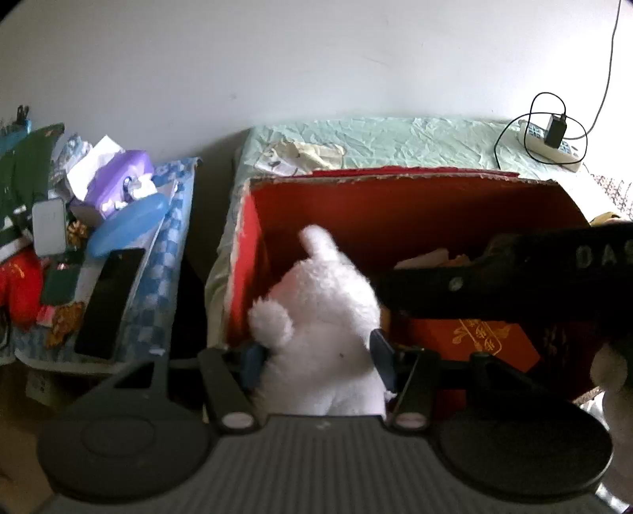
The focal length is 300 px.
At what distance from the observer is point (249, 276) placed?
0.609ft

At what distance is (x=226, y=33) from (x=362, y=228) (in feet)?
1.47

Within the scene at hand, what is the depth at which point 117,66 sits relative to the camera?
36.4 centimetres

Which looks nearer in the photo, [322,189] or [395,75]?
[322,189]

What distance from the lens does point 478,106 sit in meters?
0.54

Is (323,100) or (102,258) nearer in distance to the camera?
(102,258)

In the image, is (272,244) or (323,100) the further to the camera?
(323,100)

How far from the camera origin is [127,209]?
36.2 cm

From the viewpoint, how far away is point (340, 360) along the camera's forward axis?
0.13 metres

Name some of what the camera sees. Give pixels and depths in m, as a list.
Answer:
- power strip (554, 146): 0.446 m
- purple tissue pack (119, 182): 0.372 m
- cluttered side table (131, 301): 0.297 m
- white plush rabbit (321, 316): 0.148 m
- red cardboard box (396, 206): 0.229 m
- green bedsheet (396, 138): 0.489 m

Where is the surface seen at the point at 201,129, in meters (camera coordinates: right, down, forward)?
(-0.255, -0.274, 0.522)

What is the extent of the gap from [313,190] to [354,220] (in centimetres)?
4.5

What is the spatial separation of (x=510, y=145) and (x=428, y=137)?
0.19 meters

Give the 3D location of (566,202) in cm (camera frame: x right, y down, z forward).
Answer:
(22.1, -5.6, 20.1)

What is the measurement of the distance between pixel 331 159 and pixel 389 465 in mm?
440

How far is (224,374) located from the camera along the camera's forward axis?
8.2 cm

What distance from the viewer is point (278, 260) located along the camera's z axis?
269 millimetres

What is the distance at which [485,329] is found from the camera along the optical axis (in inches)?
8.31
